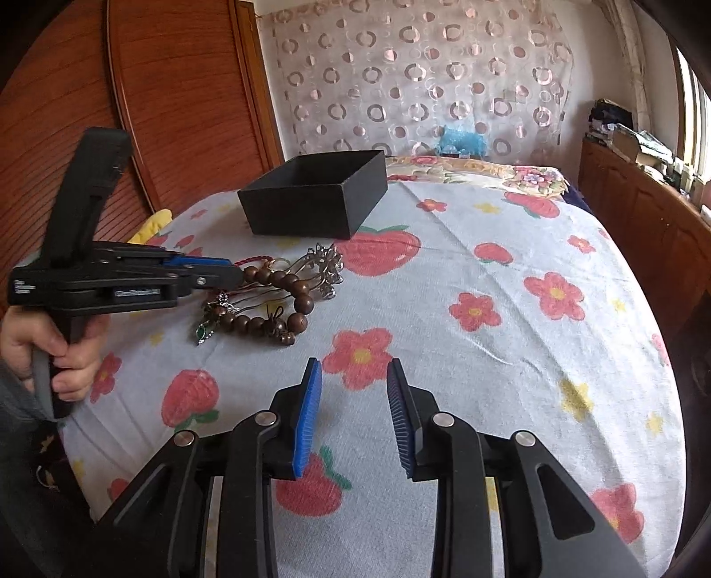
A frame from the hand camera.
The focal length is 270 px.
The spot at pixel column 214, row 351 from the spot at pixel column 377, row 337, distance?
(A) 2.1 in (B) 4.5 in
(B)
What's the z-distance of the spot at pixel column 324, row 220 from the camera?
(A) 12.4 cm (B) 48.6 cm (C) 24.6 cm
(C)
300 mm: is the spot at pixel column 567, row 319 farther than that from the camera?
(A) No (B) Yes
(A)
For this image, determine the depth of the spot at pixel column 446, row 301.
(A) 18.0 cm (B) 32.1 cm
(A)
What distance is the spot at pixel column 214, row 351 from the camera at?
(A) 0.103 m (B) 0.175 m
(B)
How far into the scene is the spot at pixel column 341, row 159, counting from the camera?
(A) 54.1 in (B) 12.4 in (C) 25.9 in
(B)
